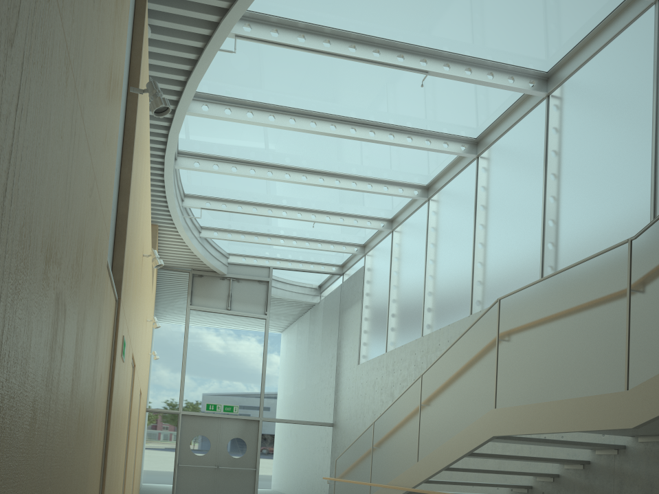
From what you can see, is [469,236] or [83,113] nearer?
[83,113]

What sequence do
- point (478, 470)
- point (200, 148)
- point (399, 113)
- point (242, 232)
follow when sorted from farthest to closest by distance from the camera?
point (242, 232)
point (200, 148)
point (399, 113)
point (478, 470)

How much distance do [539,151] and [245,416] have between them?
30.3 ft

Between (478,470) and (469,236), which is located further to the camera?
(469,236)

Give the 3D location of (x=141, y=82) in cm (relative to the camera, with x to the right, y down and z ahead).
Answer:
(-129, -107, 453)

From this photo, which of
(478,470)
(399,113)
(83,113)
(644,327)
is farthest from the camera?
(399,113)

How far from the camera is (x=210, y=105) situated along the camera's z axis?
8.84m

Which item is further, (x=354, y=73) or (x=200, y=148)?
(x=200, y=148)

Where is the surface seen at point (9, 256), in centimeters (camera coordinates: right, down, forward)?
(-59, 2, 112)

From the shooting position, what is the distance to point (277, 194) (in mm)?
11836

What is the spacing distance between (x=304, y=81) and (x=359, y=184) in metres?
2.96

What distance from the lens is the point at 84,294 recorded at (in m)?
2.12

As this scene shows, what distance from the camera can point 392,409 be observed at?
7214 millimetres

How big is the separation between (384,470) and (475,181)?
4883 mm

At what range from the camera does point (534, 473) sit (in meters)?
6.10

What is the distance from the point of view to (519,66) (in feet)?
26.9

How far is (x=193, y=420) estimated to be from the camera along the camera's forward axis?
45.1 ft

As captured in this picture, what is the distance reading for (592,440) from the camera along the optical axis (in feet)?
19.2

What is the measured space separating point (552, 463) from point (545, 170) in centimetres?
373

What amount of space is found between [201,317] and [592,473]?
1074 centimetres

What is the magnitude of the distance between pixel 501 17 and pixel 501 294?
321 cm

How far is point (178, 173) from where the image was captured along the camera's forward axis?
10.8m

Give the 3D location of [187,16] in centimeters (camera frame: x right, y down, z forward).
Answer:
(-138, -213, 657)
